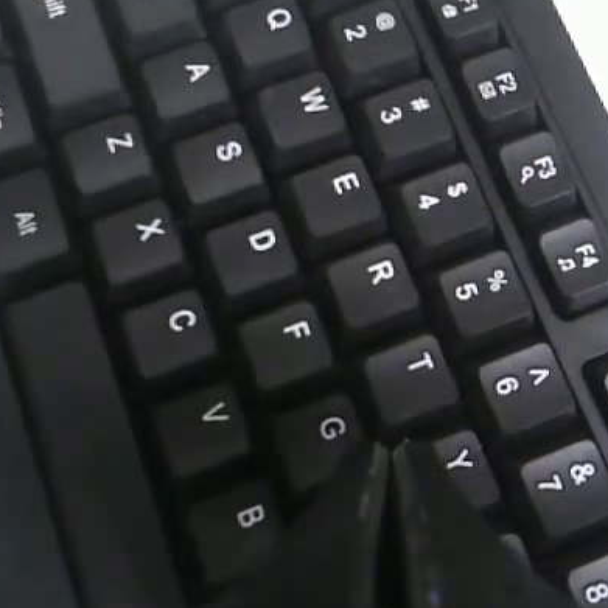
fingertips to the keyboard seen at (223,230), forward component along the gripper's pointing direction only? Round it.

Moving straight along its axis, the tool tip reaches the level of the keyboard seen at (223,230) after 4 cm.

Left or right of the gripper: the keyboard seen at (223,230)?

To line up with the keyboard seen at (223,230), the gripper must shift left.

